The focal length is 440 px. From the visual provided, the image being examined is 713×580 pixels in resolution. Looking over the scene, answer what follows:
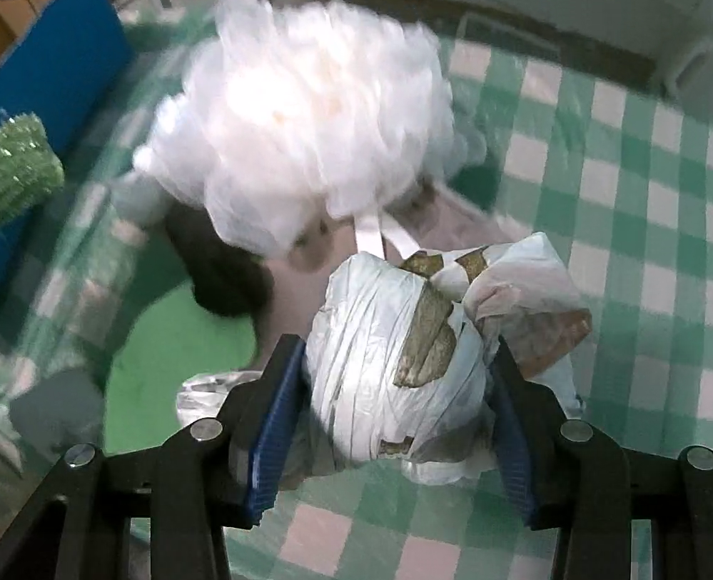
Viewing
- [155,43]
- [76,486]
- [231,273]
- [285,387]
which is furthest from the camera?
[155,43]

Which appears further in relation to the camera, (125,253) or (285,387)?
(125,253)

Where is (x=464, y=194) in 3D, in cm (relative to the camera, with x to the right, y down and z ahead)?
(7.2, -6.3, 28.1)

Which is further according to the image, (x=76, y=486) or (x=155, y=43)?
(x=155, y=43)

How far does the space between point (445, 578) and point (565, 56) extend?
92.3cm

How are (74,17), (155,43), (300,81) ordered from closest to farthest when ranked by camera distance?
1. (300,81)
2. (74,17)
3. (155,43)

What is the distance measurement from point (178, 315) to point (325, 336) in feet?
0.51

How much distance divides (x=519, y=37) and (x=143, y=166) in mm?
834

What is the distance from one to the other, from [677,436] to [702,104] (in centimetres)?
70.8

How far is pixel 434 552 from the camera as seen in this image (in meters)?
0.20

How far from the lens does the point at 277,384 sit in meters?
0.09

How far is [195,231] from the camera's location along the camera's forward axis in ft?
0.71

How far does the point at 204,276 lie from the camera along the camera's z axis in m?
0.21

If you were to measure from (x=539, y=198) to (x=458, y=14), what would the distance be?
0.72 meters

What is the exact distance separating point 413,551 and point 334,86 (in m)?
0.23

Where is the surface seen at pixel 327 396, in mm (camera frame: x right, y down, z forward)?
(-7, 24, 95)

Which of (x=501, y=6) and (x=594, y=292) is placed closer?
(x=594, y=292)

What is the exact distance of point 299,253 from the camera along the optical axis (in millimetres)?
217

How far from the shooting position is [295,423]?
97mm

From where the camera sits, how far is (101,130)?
0.30 m

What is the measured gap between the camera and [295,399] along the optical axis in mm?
97

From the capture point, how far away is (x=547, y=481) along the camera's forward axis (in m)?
0.07

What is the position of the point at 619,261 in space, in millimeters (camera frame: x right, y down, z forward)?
(181, -15, 265)
